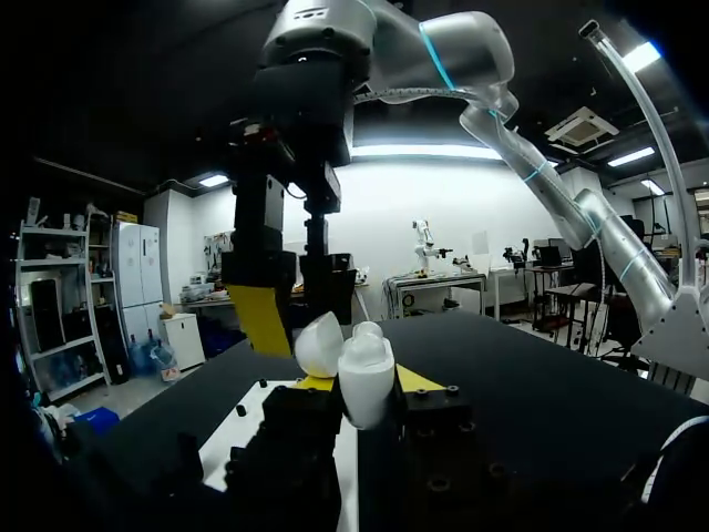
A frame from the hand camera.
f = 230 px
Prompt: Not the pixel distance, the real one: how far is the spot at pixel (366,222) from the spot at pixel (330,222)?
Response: 0.48 m.

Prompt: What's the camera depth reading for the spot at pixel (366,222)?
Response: 3.07 m.

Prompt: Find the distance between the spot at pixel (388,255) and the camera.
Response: 3.05 m.

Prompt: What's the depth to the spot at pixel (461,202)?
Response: 3.10 m.

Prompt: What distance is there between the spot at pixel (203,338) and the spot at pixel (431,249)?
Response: 3.01 m.

